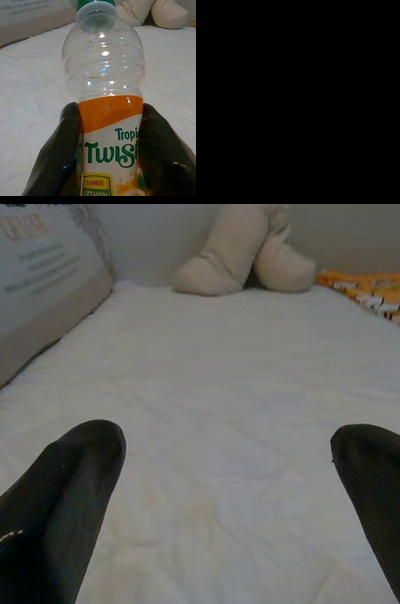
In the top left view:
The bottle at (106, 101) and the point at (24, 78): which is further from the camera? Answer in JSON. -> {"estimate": "point at (24, 78)"}
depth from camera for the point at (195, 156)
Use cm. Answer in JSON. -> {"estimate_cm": 6.3}
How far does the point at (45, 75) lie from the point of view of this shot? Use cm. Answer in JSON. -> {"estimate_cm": 45.3}
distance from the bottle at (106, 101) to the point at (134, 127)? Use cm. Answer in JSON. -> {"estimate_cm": 1.8}
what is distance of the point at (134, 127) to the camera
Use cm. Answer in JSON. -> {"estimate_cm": 7.8}
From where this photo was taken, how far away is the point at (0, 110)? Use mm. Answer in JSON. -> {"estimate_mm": 325}
